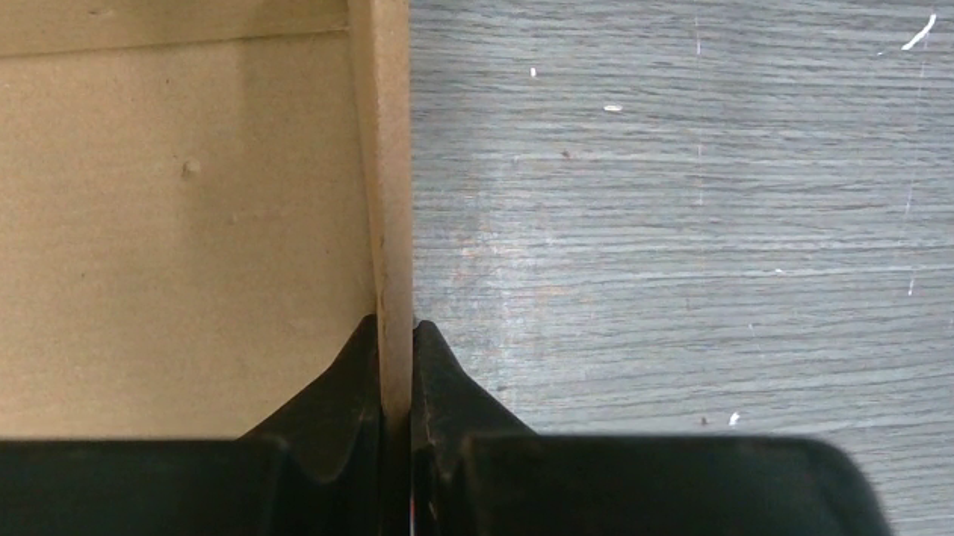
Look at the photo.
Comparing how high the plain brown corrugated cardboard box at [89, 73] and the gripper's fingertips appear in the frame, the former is higher.
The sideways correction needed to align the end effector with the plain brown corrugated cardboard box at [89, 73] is 63 millimetres to the left.
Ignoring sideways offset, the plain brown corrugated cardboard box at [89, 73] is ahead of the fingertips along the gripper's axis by 33 millimetres.
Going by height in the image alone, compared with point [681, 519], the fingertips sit higher.
